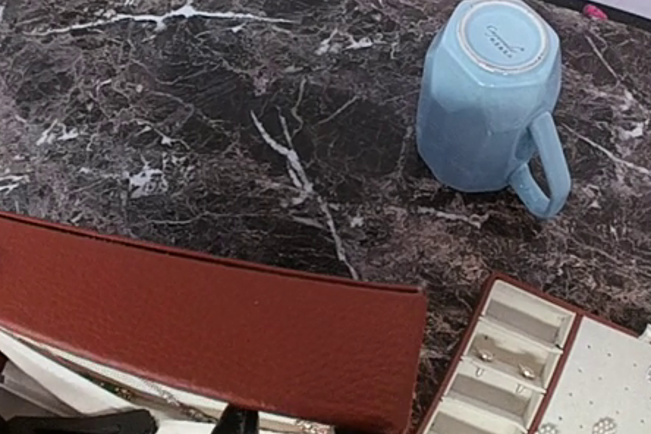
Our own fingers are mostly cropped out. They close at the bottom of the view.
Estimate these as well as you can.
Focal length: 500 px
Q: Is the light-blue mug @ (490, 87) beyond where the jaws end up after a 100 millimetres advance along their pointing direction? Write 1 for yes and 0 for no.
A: 1
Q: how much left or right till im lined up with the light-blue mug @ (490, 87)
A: The side-to-side move that centers the gripper on the light-blue mug @ (490, 87) is 93 millimetres to the right.
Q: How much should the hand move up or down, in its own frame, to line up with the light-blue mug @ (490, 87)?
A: In the gripper frame, the vertical correction needed to align with the light-blue mug @ (490, 87) is 24 millimetres up.
